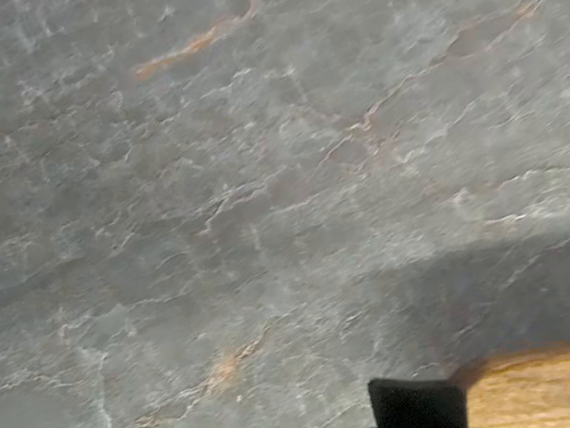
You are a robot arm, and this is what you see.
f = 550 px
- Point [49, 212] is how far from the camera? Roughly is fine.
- It's roughly 32cm from the lens.
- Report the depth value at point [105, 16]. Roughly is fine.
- I'd say 36cm.
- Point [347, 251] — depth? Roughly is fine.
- I'd estimate 30cm.
